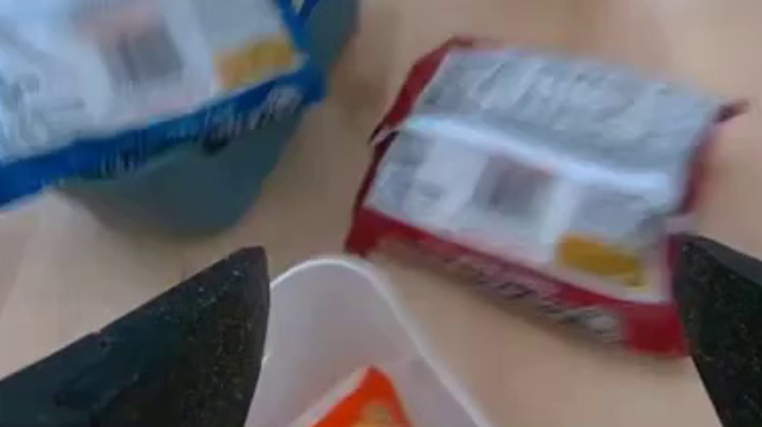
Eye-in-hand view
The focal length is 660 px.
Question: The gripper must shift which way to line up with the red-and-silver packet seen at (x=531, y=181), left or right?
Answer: right

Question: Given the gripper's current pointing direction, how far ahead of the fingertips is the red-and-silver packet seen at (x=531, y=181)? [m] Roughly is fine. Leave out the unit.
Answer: 0.14

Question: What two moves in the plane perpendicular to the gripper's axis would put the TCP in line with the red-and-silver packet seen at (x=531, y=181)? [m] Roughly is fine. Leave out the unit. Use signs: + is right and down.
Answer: (0.04, 0.04)

